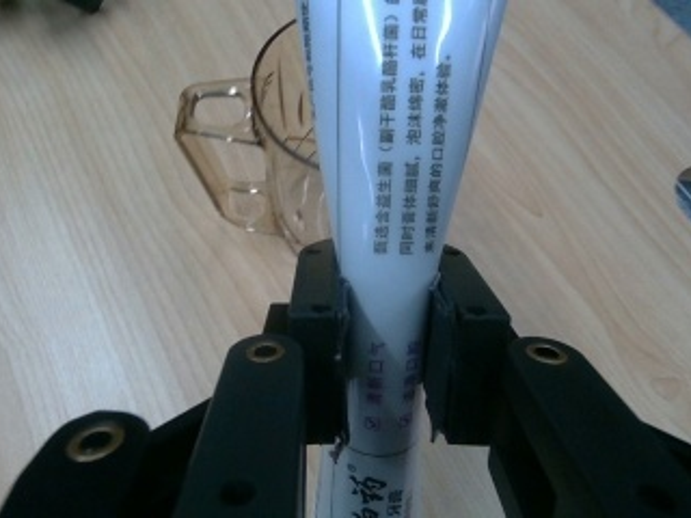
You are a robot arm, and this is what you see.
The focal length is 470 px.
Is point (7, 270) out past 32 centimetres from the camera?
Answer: no
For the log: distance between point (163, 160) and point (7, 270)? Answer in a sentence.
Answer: The vector from point (163, 160) to point (7, 270) has a length of 9.6 centimetres.
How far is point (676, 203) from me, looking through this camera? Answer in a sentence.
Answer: Point (676, 203) lies at roughly 28.0 centimetres from the camera.
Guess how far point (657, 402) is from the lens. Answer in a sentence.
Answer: Point (657, 402) sits 23.1 centimetres from the camera.
